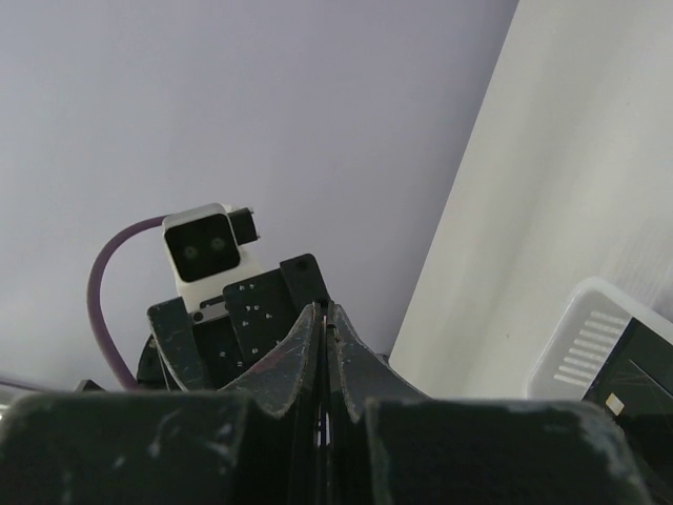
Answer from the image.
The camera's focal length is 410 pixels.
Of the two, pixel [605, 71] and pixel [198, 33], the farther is pixel [198, 33].
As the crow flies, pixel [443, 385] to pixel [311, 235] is 35.0 cm.
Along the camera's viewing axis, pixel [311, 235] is 73.6 cm out.
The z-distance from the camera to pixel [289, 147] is 68.8 cm.
